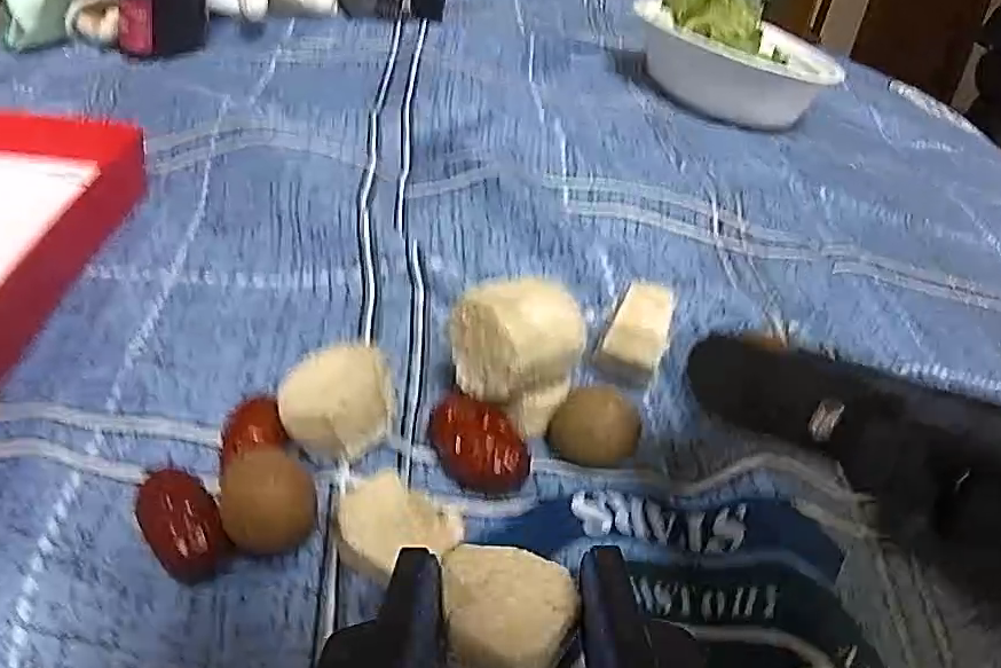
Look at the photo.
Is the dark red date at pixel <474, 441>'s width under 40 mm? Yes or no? yes
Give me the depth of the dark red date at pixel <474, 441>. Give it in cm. 16.9 cm
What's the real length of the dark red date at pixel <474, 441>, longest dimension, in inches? 1.1 in
